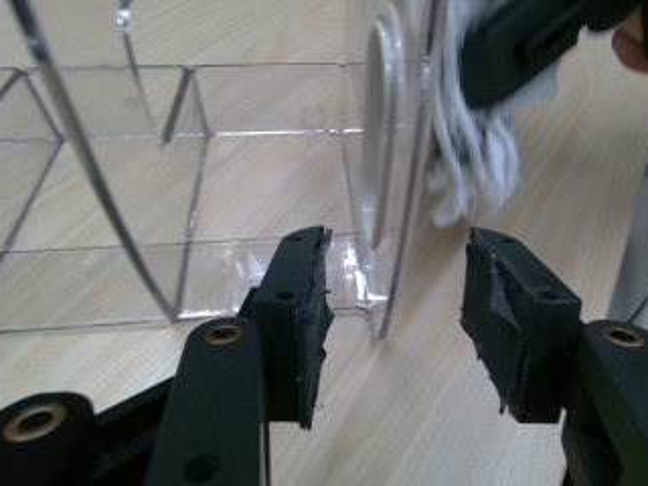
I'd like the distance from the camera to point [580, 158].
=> Around 9.4 inches.
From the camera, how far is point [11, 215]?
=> The camera is 8.6 inches from point [11, 215].
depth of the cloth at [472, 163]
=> The camera is 5.5 inches from the cloth at [472, 163].
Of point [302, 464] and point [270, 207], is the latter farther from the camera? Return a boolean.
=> True
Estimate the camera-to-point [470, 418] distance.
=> I'd say 6.1 inches.
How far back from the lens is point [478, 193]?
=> Its depth is about 5.7 inches.
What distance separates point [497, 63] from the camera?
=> 4.9 inches or so.
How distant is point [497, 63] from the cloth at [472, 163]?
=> My estimate is 1.2 inches.
